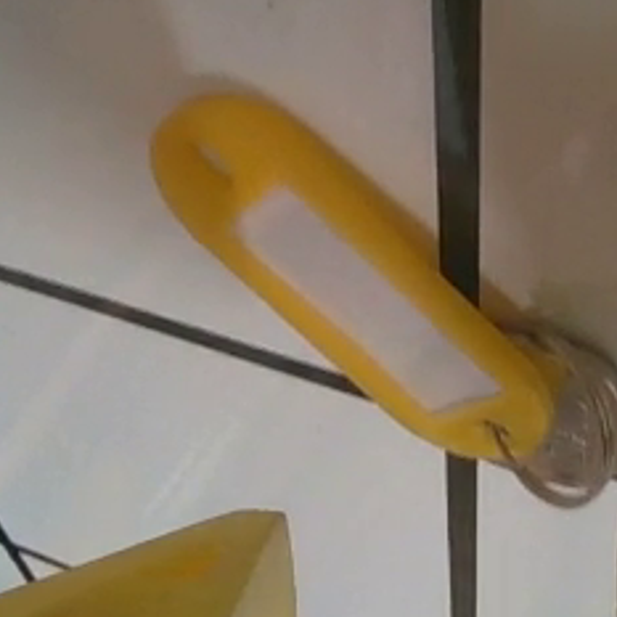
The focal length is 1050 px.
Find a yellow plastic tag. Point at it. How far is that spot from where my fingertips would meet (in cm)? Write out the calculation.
Where the fingertips would meet: pixel (454, 555), depth ≈ 9.3 cm
Yellow plastic tag: pixel (345, 266), depth ≈ 10.2 cm
Forward = object depth - fingertip depth = 10.2 - 9.3 = 0.9 cm
Right of the fingertips ≈ -1.0 cm
Down from the fingertips ≈ -2.5 cm
Distance = sqrt(forward^2 + right^2 + down^2) = sqrt(0.9^2 + (-1.0)^2 + (-2.5)^2) = 2.8 cm
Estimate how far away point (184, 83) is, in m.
0.10
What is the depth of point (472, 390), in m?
0.10
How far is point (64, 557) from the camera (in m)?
0.21
